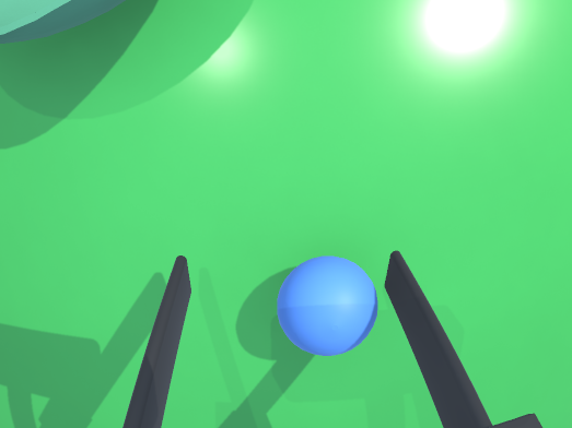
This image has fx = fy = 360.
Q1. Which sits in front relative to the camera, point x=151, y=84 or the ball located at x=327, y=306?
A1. the ball located at x=327, y=306

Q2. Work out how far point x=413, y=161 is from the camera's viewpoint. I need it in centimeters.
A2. 15.3 centimeters

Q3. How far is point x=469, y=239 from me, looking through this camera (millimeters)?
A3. 159 millimeters

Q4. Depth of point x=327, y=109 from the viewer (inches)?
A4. 5.9 inches

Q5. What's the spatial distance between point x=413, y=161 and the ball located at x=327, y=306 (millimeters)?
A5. 76 millimeters

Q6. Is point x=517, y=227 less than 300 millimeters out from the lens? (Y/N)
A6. Y

